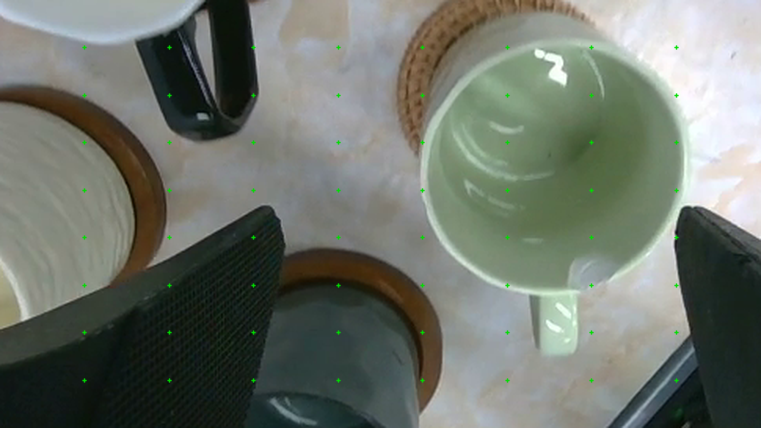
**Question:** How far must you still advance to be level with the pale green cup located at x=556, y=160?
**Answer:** 107mm more.

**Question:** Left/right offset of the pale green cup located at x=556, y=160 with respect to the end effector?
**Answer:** My estimate is 34mm right.

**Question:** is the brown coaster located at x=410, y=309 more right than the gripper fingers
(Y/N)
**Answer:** N

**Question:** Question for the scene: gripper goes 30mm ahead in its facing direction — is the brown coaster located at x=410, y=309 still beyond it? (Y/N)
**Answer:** Y

